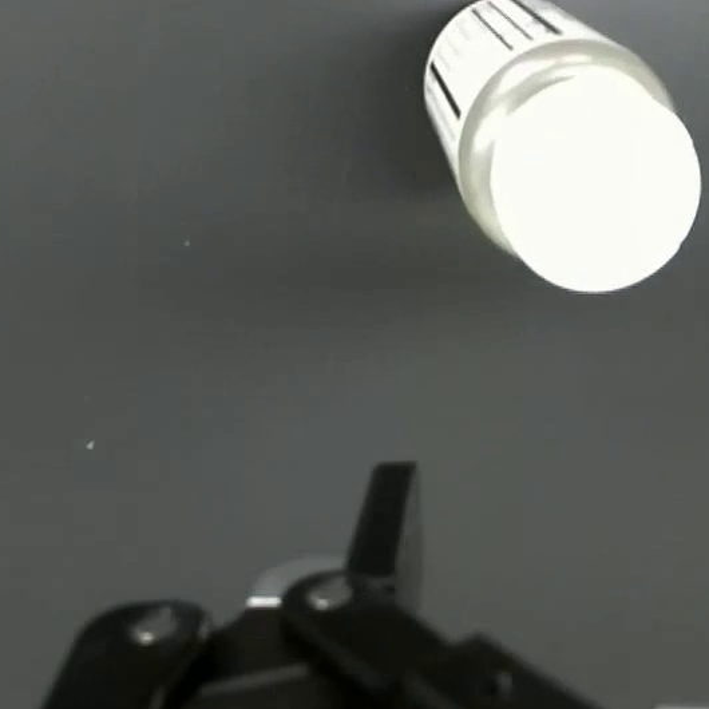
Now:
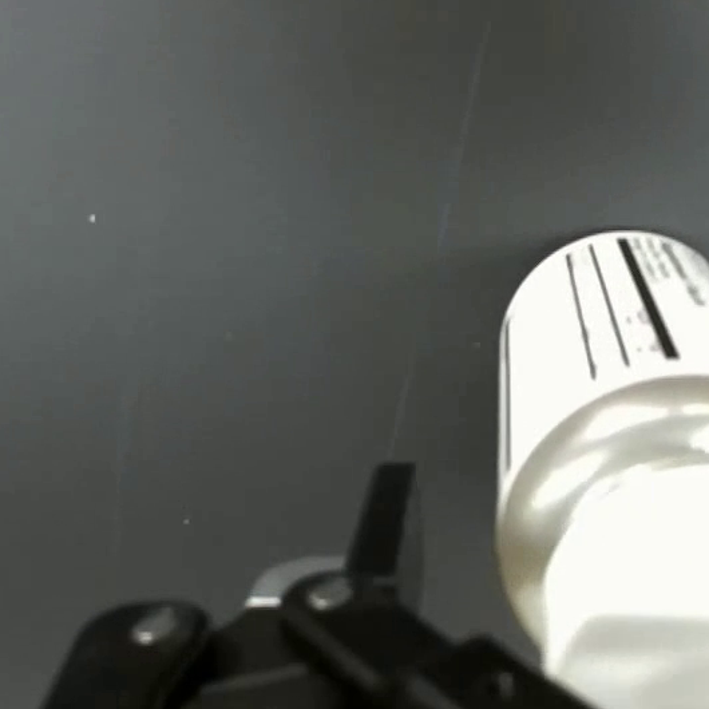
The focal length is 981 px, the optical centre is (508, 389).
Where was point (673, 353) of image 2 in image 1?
[560, 34]
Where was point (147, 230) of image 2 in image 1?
[152, 0]
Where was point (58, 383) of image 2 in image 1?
[82, 129]
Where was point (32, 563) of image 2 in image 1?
[63, 285]
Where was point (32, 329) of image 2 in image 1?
[61, 85]
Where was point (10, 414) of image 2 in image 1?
[43, 157]
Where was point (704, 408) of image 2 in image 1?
[582, 58]
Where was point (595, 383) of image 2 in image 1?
[514, 53]
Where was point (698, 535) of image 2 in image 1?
[585, 113]
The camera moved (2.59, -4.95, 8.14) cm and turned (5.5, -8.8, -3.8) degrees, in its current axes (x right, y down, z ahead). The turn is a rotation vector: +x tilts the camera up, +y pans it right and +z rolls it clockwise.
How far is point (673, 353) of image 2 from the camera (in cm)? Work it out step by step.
Match in image 1: (560, 34)
Lens distortion: small
With the camera's turn undone = (560, 34) rotated by (-5.5, 8.8, 3.8) degrees = (730, 140)
Parallax in y = 140 - 353 = -213 px
Pixels from centre = 140 - 389 = -249 px
Depth = (focal length × move down - pixels from centre × move ahead) / parallax = (981 × (-4.95) - (-249) × 8.14) / (-213) = (-4855.95 - (-2026.86)) / (-213) = -2829.09 / (-213) = 13.3 cm
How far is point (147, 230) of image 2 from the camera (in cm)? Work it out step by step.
Match in image 1: (152, 0)
Lens distortion: small
With the camera's turn undone = (152, 0) rotated by (-5.5, 8.8, 3.8) degrees = (345, 102)
Parallax in x = 345 - 147 = 198 px
Pixels from centre = 345 - 508 = -163 px
Depth = (focal length × move right - pixels from centre × move ahead) / parallax = (981 × 2.59 - (-163) × 8.14) / 198 = (2540.79 - (-1326.82)) / 198 = 3867.61 / 198 = 19.5 cm
